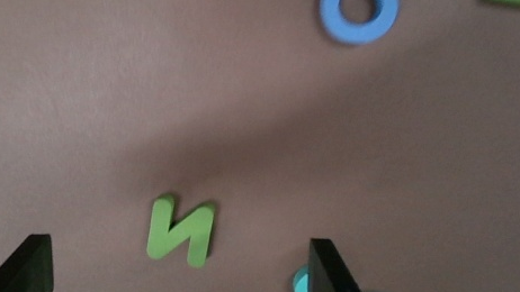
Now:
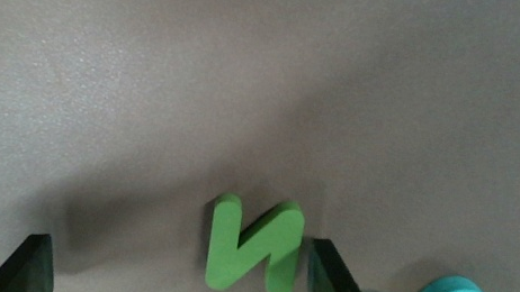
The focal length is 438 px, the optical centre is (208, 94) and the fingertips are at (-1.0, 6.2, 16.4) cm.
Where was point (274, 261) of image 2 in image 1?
[193, 241]
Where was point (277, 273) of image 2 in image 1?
[195, 250]
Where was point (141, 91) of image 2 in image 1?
[110, 122]
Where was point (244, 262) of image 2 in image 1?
[173, 241]
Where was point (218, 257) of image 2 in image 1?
[155, 237]
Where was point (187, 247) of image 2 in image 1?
[134, 229]
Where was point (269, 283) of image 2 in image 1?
[190, 257]
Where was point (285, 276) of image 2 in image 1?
[200, 253]
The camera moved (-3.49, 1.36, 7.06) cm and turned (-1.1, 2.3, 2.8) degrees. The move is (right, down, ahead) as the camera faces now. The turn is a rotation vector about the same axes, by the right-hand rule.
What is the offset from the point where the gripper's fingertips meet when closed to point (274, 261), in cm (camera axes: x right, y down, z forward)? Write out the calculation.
Same point in image 1: (193, 241)
Lens distortion: small
With the camera's turn undone = (193, 241) rotated by (1.1, -2.3, -2.8) degrees = (182, 233)
Parallax in x = 182 − 274 = -92 px
Pixels from centre = 182 − 208 = -26 px
Depth = (focal length × move right − pixels from centre × move ahead) ÷ parallax = (438 × (-3.49) − (-26) × 7.06) ÷ (-92) = (-1528.62 − (-183.56)) ÷ (-92) = -1345.06 ÷ (-92) = 14.6 cm
Right of the camera = (x − centre x) × depth ÷ focal length = (274 − 208) × 14.6 ÷ 438 = 2.2 cm
Down from the camera = (y − centre y) × depth ÷ focal length = (261 − 94) × 14.6 ÷ 438 = 5.6 cm
Offset = (right, down, depth) − fingertips = (2.2, 5.6, 14.6) − (-1.0, 6.2, 16.4) = (3.2, -0.6, -1.8) cm
Between the fingers? maybe
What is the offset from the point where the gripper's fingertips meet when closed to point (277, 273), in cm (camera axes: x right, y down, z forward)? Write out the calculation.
Same point in image 1: (195, 250)
Lens distortion: small
With the camera's turn undone = (195, 250) rotated by (1.1, -2.3, -2.8) degrees = (185, 242)
Parallax in x = 185 − 277 = -92 px
Pixels from centre = 185 − 208 = -23 px
Depth = (focal length × move right − pixels from centre × move ahead) ÷ parallax = (438 × (-3.49) − (-23) × 7.06) ÷ (-92) = (-1528.62 − (-162.38)) ÷ (-92) = -1366.24 ÷ (-92) = 14.9 cm
Right of the camera = (x − centre x) × depth ÷ focal length = (277 − 208) × 14.9 ÷ 438 = 2.3 cm
Down from the camera = (y − centre y) × depth ÷ focal length = (273 − 94) × 14.9 ÷ 438 = 6.1 cm
Offset = (right, down, depth) − fingertips = (2.3, 6.1, 14.9) − (-1.0, 6.2, 16.4) = (3.3, -0.1, -1.5) cm
Between the fingers? maybe
